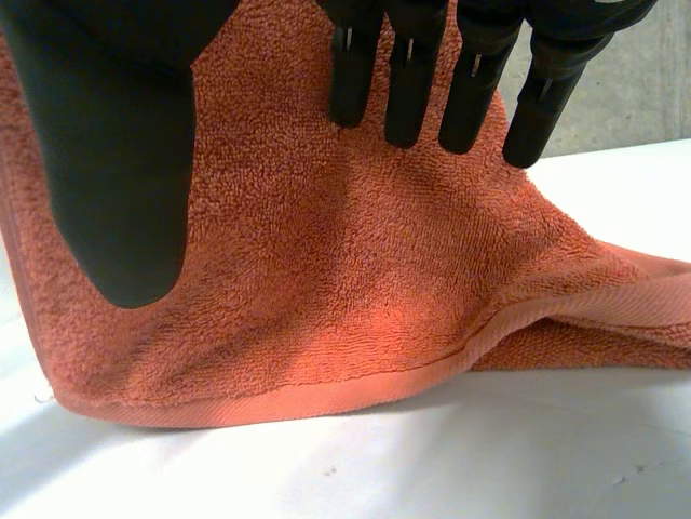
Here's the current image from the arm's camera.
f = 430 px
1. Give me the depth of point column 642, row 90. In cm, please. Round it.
53
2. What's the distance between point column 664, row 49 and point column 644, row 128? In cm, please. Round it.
9
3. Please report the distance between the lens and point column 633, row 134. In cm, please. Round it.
55
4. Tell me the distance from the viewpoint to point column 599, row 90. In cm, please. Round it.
56
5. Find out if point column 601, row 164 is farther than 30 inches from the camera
No
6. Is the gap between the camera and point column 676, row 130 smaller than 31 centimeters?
No
